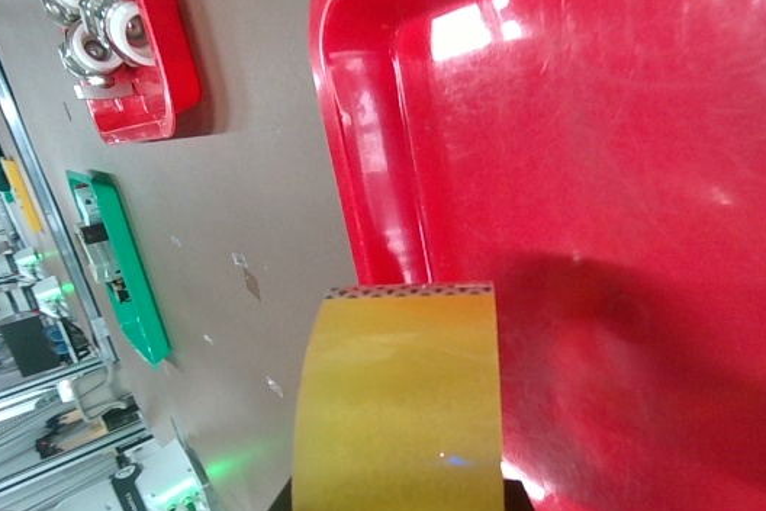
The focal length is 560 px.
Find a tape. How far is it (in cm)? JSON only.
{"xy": [398, 484], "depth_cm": 13.4}
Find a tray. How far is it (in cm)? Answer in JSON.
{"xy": [650, 140], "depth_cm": 16.4}
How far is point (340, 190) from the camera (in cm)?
25.6
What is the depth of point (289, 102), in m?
0.331
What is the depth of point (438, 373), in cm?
14.5
